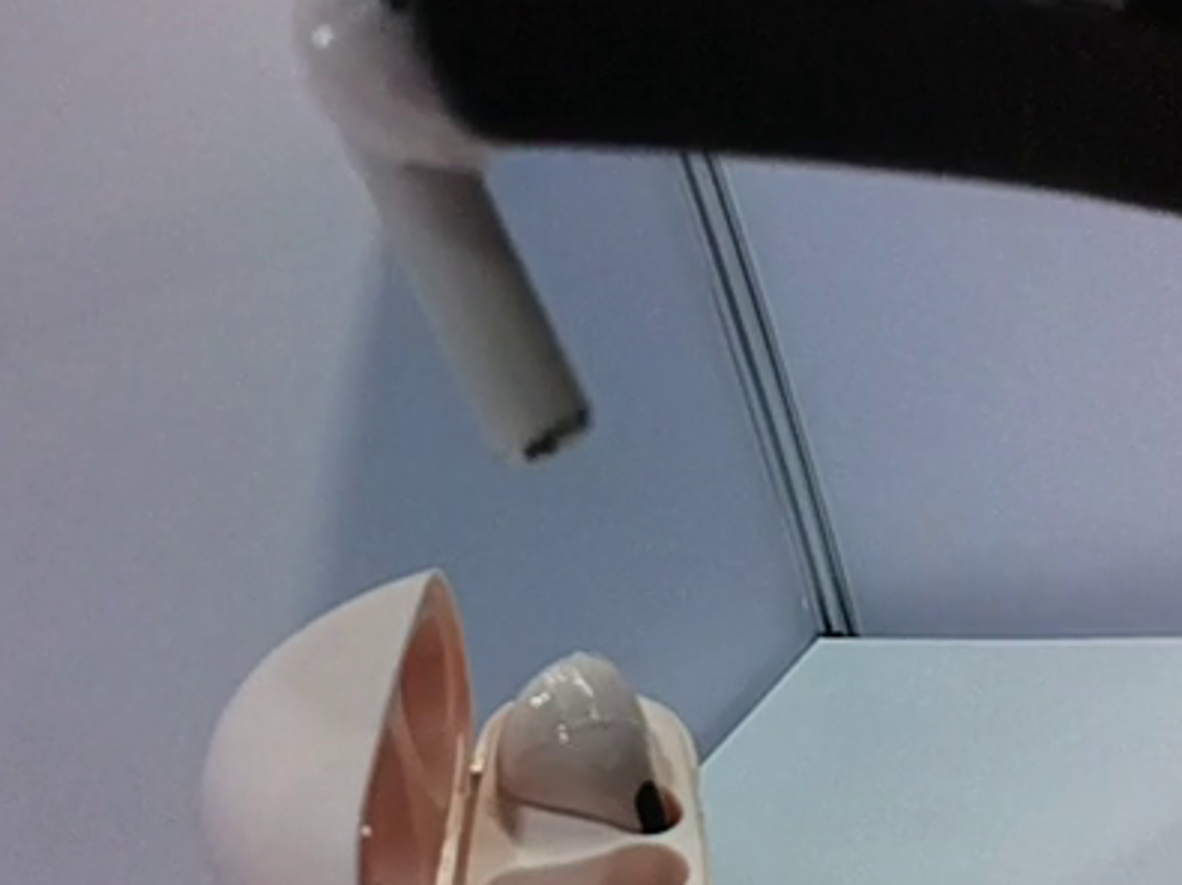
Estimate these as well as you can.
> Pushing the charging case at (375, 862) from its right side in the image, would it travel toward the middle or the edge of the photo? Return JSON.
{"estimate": "the edge"}
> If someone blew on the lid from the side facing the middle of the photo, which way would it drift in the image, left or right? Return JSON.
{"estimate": "left"}
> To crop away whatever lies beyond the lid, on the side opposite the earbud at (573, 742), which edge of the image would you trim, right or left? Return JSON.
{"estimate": "left"}
